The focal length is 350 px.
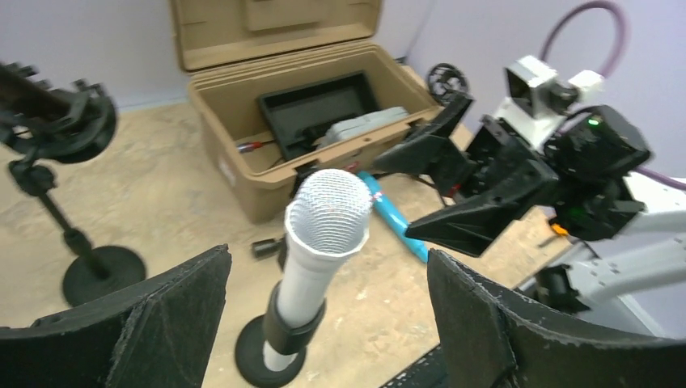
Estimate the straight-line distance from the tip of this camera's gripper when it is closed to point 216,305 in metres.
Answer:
0.05

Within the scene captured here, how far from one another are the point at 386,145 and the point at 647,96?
517mm

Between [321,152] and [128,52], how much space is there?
1.436 feet

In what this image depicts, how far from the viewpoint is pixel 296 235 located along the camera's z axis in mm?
190

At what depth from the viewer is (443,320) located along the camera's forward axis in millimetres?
121

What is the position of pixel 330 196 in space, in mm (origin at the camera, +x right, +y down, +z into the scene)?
(-9, 0, 180)

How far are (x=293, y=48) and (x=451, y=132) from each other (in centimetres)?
45.0

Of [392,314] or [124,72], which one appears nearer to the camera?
[392,314]

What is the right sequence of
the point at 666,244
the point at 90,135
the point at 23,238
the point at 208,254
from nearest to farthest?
1. the point at 208,254
2. the point at 90,135
3. the point at 666,244
4. the point at 23,238

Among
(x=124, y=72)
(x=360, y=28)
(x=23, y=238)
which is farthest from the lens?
(x=360, y=28)

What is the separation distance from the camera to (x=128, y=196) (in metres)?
0.62

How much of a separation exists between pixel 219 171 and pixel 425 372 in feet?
1.73

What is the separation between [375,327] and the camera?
1.984 feet

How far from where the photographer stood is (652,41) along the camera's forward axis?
0.64 metres

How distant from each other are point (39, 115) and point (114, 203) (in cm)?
33.1

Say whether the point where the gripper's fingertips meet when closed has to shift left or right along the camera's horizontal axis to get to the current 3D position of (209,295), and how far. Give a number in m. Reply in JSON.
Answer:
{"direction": "left", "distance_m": 0.041}

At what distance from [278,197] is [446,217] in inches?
14.41

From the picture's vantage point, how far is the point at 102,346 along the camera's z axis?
2.71 inches

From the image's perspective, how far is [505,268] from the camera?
0.75 m

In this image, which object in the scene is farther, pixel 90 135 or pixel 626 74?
pixel 626 74

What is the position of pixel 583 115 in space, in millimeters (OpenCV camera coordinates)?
(225, -78, 329)

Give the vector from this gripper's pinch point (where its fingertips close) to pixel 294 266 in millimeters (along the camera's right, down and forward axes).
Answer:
(-25, 18, 62)

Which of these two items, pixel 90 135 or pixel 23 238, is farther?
pixel 23 238

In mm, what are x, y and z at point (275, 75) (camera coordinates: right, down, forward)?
(-140, -233, 664)

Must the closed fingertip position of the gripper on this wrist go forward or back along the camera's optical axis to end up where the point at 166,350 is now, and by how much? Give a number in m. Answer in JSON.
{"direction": "back", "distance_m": 0.055}

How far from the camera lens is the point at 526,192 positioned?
10.72 inches

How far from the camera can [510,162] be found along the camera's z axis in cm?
30.5
